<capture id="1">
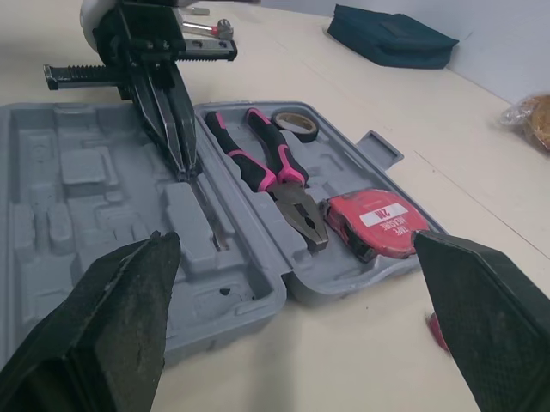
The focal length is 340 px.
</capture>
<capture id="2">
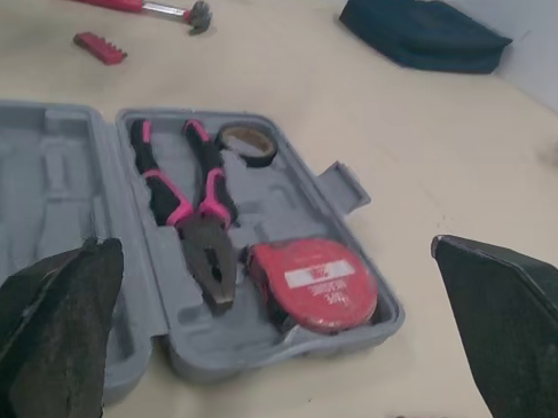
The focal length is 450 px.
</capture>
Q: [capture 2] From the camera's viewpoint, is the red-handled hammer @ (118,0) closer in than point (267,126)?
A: nope
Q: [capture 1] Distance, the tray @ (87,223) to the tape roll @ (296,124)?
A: 8.0in
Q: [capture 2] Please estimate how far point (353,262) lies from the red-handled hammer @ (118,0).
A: 16.1in
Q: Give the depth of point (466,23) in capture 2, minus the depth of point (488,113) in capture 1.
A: 7.2in
